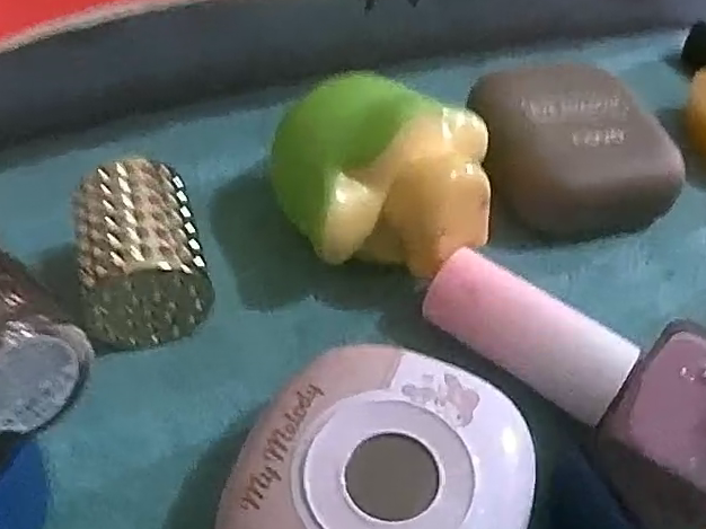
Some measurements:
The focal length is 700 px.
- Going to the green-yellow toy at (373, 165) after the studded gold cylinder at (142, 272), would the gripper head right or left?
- right
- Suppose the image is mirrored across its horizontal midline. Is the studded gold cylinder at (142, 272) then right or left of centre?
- left
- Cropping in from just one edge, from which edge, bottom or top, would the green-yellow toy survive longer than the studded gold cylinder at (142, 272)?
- bottom
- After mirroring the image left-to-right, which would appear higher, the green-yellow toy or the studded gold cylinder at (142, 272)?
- the green-yellow toy
